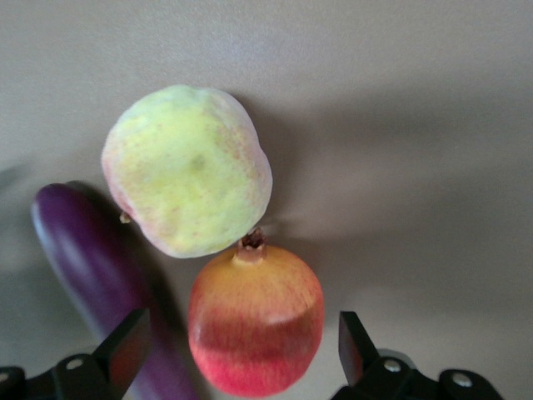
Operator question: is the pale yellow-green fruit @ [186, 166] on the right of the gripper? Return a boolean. False
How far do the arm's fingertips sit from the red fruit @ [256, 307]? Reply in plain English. The distance separating the red fruit @ [256, 307] from the fingertips is 1.8cm.
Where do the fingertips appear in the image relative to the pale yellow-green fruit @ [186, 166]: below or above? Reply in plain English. In the image, the fingertips are below the pale yellow-green fruit @ [186, 166].
